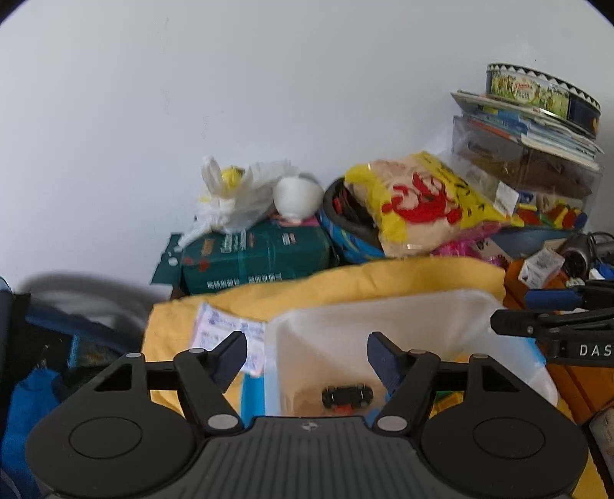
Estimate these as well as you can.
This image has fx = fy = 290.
Which is the more faraway one, the surface at (499, 243) or the surface at (328, 292)? surface at (499, 243)
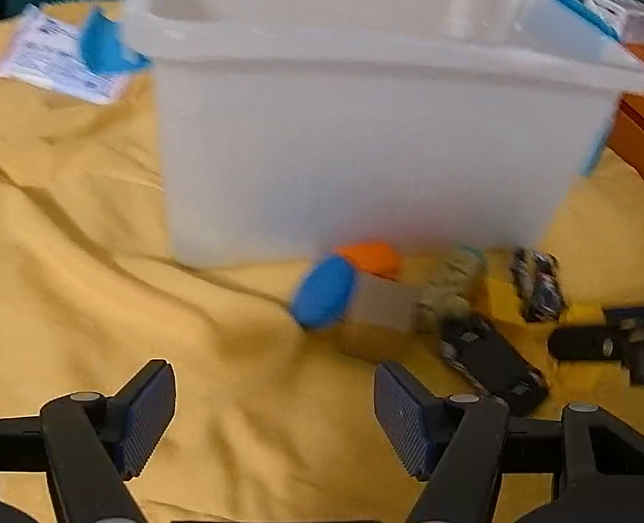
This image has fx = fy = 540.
Which is the more faraway one, the surface at (110, 33) or the surface at (315, 498)? surface at (110, 33)
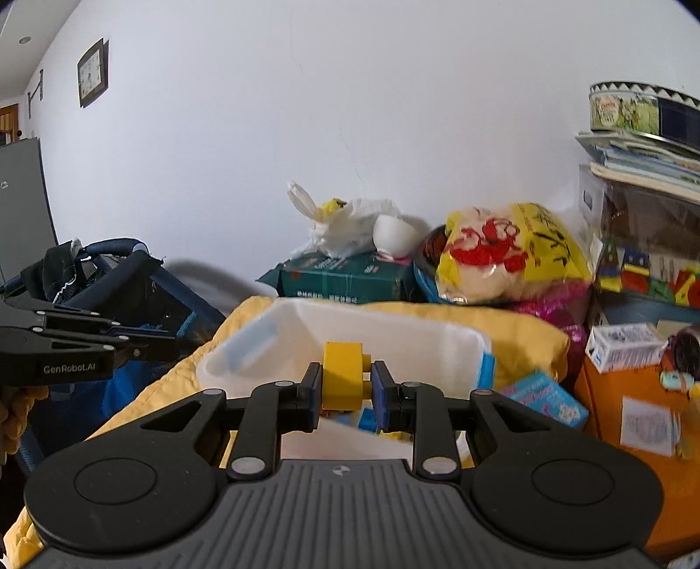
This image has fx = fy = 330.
Which is the more faraway one, the surface at (313, 91) or the surface at (377, 26)? surface at (313, 91)
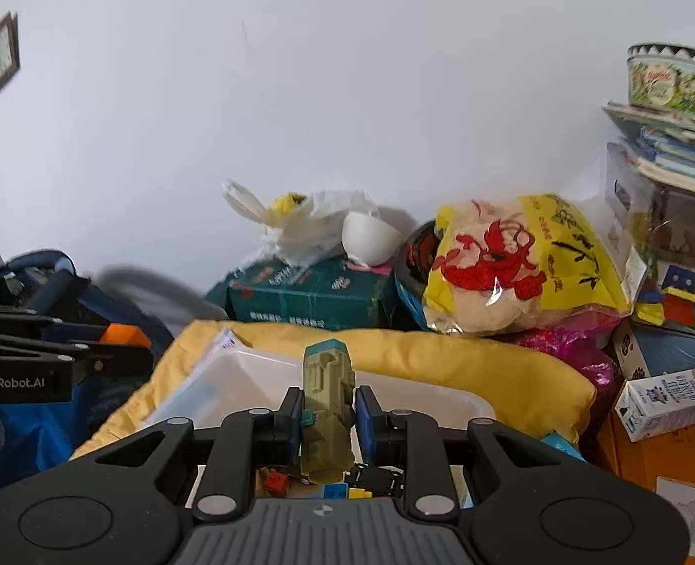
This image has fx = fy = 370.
Which is the more faraway one, the surface at (198, 447) or the surface at (208, 222)? surface at (208, 222)
